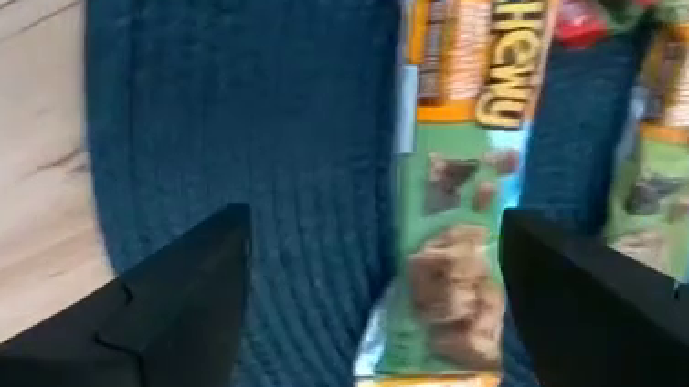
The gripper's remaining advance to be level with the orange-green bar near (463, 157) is 3.0 cm.
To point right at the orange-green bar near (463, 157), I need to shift 2.0 cm right and 0.4 cm up.
